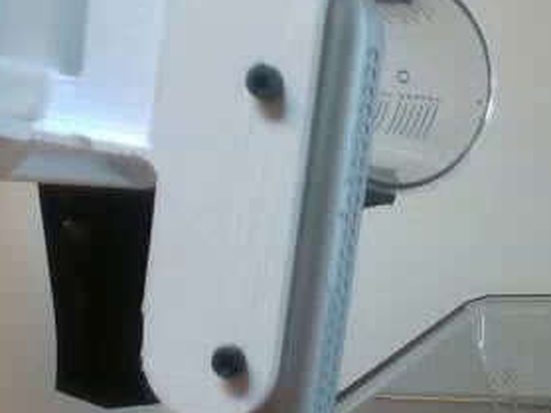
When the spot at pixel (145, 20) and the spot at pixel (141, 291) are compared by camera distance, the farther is the spot at pixel (141, 291).
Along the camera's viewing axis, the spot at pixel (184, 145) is twenty centimetres out.
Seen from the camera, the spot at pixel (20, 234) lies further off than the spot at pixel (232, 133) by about one hundred seventeen centimetres.
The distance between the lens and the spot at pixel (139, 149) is twenty-two centimetres.
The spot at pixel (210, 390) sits twenty centimetres from the camera.
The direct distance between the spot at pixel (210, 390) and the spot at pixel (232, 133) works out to four centimetres.
